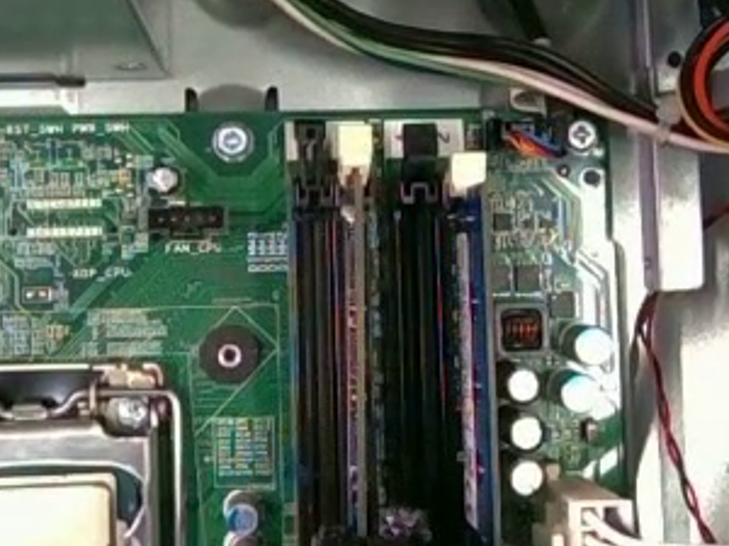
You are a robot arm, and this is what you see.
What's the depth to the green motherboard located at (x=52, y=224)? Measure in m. 0.192 m
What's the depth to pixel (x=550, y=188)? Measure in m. 0.203 m
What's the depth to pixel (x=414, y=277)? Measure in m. 0.191 m
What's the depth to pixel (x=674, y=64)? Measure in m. 0.208 m
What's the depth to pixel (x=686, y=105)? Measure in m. 0.185 m
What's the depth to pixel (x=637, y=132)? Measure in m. 0.196 m
